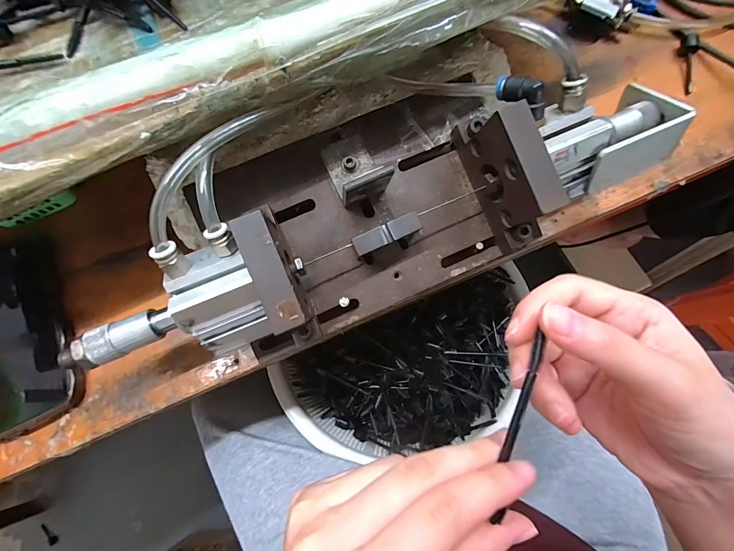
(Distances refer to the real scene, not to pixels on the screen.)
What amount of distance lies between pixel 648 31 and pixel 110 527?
1370 mm

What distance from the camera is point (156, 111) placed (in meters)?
0.187

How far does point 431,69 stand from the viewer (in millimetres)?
300

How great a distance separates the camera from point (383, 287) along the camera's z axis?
0.893 ft

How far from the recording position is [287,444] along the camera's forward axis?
410 mm

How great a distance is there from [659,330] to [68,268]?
0.443 meters

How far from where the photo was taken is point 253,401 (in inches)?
17.64

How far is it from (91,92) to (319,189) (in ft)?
0.466

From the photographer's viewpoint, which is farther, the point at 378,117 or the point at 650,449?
the point at 378,117

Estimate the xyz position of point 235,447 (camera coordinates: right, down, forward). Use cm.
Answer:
(-15.8, 20.6, 41.4)

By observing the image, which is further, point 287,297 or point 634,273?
point 634,273

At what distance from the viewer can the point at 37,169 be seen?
0.598 ft

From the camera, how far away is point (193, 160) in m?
0.193

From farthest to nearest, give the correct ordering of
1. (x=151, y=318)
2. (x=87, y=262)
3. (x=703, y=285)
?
(x=703, y=285)
(x=87, y=262)
(x=151, y=318)

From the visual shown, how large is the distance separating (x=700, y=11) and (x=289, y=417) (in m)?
0.650

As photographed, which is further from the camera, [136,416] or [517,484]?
[136,416]

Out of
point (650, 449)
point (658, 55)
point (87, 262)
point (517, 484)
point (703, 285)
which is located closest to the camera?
point (517, 484)

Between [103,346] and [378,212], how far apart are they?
206 mm

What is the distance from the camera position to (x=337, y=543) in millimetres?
118

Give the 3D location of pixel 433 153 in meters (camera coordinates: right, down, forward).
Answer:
(0.054, -0.099, 0.281)

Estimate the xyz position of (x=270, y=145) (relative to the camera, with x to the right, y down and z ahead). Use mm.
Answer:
(-79, -106, 282)

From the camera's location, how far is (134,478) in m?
0.904

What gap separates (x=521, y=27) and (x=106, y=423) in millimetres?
413
